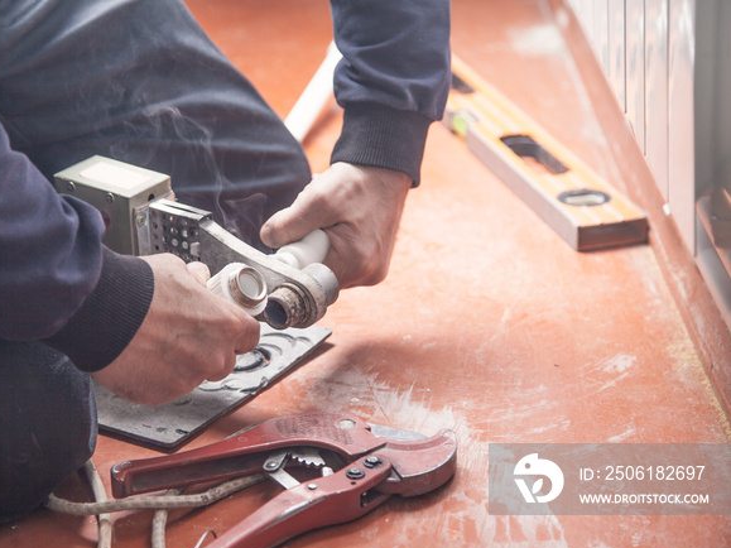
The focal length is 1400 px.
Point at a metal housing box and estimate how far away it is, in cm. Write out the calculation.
Position in the image: (118, 198)
Opposite edges: (75, 164), (148, 238)
Size in pixels = sqrt((148 - 75)^2 + (238 - 164)^2) = 104 px
True size: about 8.2 cm
Distance from the camera = focal length * true size / size in pixels = 1400 * 8.2 / 104 = 110.4 cm
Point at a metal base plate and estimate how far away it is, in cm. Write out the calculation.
Position in the image: (208, 394)
Opposite edges: (105, 432), (330, 333)
Size in pixels = sqrt((330 - 105)^2 + (432 - 333)^2) = 246 px
True size: about 19.9 cm
Distance from the camera = focal length * true size / size in pixels = 1400 * 19.9 / 246 = 113.3 cm
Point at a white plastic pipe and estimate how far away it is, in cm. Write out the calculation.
Position in the image: (313, 96)
Opposite edges: (294, 137), (337, 48)
Size in pixels = sqrt((337 - 294)^2 + (137 - 48)^2) = 99 px
True size: about 12.0 cm
Distance from the camera = focal length * true size / size in pixels = 1400 * 12.0 / 99 = 169.7 cm
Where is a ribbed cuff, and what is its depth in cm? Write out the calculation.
Position in the image: (107, 313)
Opposite edges: (75, 364), (143, 260)
Size in pixels = sqrt((143 - 75)^2 + (364 - 260)^2) = 124 px
True size: about 8.4 cm
Distance from the camera = focal length * true size / size in pixels = 1400 * 8.4 / 124 = 94.8 cm
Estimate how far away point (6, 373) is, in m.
0.995
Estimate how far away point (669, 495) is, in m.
1.008
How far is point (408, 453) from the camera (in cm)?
102.6
